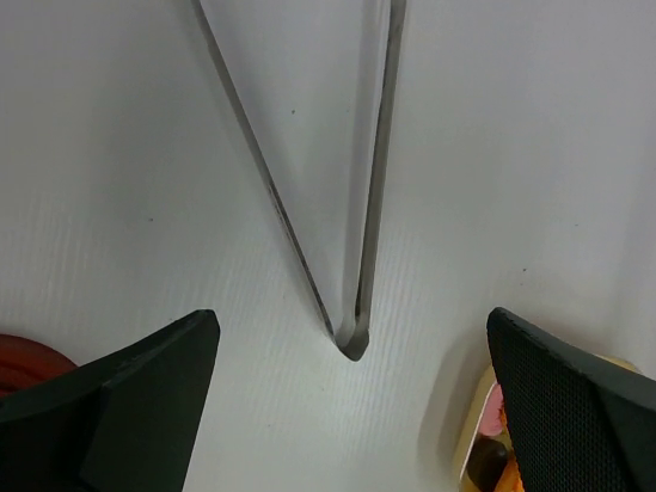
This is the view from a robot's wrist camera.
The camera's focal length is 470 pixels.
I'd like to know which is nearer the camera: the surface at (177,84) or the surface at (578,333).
the surface at (177,84)
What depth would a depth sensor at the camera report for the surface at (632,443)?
~6.9cm
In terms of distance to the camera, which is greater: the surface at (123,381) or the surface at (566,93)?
the surface at (566,93)
